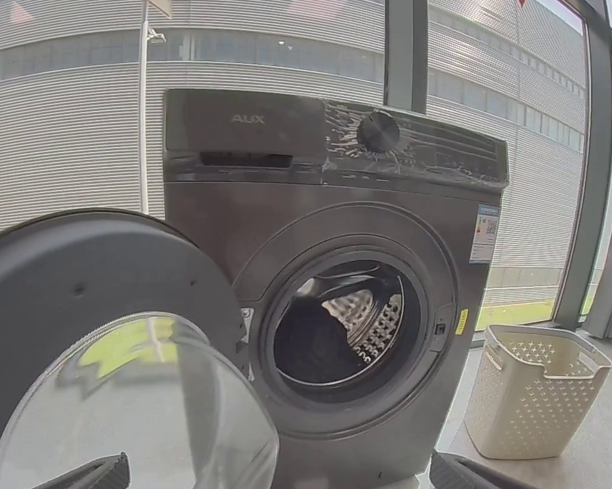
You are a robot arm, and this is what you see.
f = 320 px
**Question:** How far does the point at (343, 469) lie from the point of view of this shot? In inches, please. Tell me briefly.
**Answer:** Somewhere near 23.2 in.

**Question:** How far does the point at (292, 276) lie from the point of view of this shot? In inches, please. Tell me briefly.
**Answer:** Somewhere near 18.4 in.

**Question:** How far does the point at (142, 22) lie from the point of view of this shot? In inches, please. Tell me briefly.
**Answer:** Somewhere near 33.1 in.

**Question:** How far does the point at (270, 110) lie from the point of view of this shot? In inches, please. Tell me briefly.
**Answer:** Somewhere near 15.9 in.

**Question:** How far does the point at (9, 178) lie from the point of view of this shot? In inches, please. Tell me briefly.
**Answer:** Somewhere near 31.2 in.

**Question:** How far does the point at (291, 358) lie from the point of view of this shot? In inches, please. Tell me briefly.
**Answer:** Somewhere near 24.2 in.

